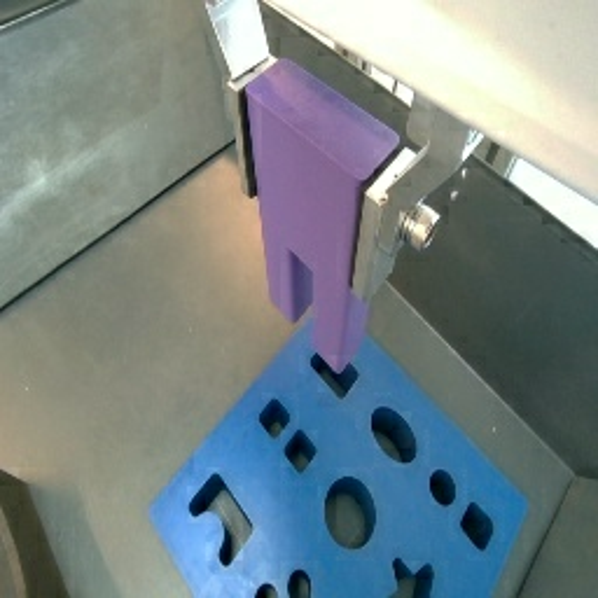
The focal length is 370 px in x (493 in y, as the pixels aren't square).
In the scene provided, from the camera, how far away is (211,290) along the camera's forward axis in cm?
45.2

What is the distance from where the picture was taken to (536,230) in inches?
11.75

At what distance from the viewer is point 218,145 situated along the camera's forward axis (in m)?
0.57

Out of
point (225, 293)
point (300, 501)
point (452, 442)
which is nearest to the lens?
point (300, 501)

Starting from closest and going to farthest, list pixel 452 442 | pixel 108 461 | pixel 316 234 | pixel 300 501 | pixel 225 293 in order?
pixel 316 234 → pixel 300 501 → pixel 452 442 → pixel 108 461 → pixel 225 293

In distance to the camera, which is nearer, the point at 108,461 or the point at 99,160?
the point at 108,461

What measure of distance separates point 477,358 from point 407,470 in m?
0.15

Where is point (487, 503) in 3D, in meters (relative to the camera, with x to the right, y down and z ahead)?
(0.164, 0.130, 0.305)

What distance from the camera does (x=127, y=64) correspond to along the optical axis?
0.47 metres

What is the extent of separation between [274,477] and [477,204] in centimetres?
25.7

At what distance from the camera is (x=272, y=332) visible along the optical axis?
0.43 meters

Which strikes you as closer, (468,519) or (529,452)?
(468,519)

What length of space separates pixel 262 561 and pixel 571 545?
26.7 cm

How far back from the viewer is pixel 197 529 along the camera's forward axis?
11.59 inches

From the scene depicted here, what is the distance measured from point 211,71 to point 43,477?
451mm

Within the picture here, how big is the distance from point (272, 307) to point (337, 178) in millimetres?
337

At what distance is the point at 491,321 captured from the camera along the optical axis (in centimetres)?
37.1

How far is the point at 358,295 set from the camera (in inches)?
5.24

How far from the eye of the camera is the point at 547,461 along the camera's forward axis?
1.210 ft

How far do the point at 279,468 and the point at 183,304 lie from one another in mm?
204

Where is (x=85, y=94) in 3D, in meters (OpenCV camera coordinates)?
(-0.262, -0.194, 0.457)

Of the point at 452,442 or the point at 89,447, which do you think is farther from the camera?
the point at 89,447

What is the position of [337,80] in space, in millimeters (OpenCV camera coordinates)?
(46, -167, 369)
